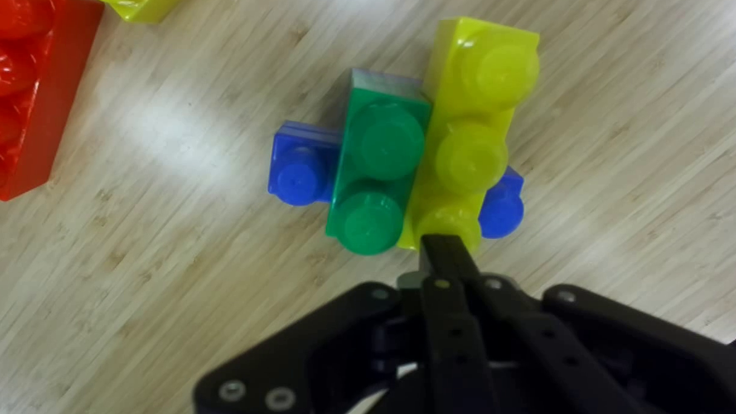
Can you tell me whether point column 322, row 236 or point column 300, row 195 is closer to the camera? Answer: point column 300, row 195
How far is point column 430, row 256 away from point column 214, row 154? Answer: 19.2 centimeters or so.
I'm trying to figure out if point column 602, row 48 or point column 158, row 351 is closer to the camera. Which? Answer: It looks like point column 602, row 48 is nearer.
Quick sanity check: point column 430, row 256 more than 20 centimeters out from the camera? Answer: No
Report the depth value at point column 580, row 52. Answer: Estimated at 27.2 centimeters.
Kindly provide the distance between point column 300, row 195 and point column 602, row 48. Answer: Somewhere around 20.9 centimeters.
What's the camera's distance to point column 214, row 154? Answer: It's roughly 29.0 centimeters from the lens.
